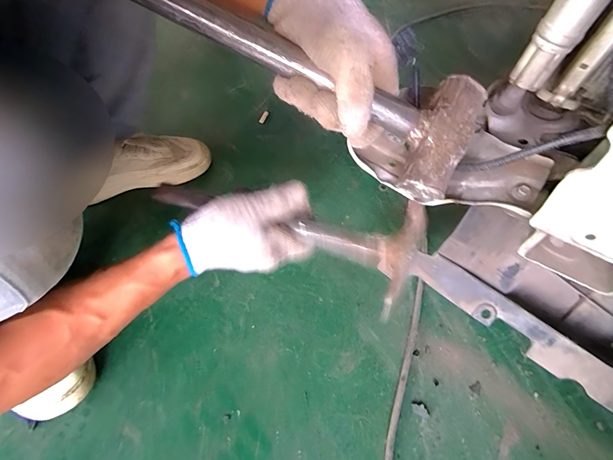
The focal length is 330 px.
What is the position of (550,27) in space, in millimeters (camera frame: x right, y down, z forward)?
(207, -172, 281)

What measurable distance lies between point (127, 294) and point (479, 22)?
1.25m

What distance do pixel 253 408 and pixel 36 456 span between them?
0.27 meters

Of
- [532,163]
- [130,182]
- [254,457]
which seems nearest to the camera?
[532,163]

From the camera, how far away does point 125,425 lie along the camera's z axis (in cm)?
42.9

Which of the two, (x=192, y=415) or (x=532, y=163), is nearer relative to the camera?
(x=532, y=163)

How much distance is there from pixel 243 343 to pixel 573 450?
47.0 centimetres

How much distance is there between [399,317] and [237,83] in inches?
25.25

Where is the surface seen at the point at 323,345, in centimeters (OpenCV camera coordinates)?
(2.5, 17.3, 50.0)

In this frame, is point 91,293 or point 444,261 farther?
point 444,261

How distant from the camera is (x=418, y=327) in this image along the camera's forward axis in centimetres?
52.2

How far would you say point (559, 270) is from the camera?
0.33 m

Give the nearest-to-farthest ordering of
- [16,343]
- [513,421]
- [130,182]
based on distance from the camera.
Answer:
[16,343] < [513,421] < [130,182]

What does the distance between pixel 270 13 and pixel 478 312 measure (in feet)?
1.38

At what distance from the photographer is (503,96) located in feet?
1.24

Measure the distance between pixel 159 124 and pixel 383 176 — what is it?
21.87 inches

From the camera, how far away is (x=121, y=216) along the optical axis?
1.911 ft

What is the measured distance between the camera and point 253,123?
75.4 centimetres

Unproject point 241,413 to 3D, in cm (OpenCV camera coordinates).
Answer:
(-8.7, 24.5, 44.2)

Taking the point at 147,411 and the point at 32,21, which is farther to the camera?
the point at 147,411

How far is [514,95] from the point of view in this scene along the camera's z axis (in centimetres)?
37.0

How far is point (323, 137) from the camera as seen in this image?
751 millimetres

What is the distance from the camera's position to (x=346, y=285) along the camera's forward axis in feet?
1.82
